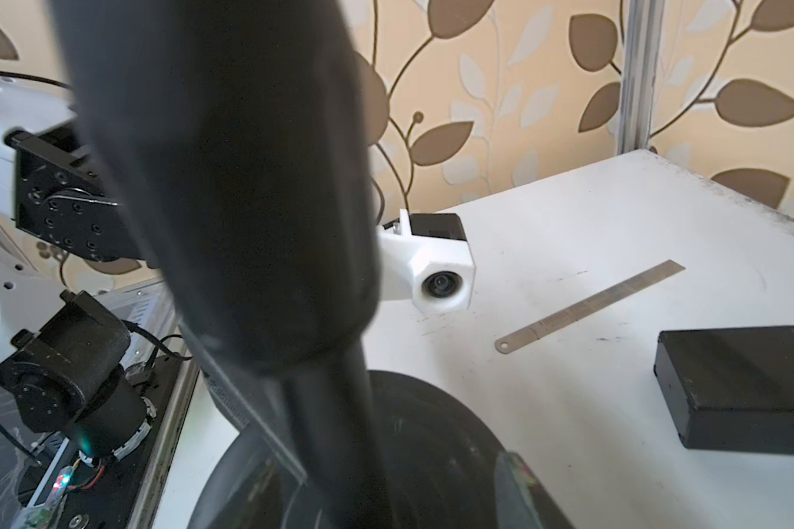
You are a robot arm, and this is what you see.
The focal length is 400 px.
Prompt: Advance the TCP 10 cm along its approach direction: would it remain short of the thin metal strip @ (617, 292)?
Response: yes

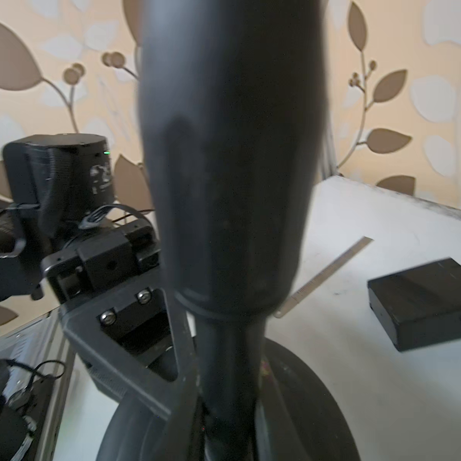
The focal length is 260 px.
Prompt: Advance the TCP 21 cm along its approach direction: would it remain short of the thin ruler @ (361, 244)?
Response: yes

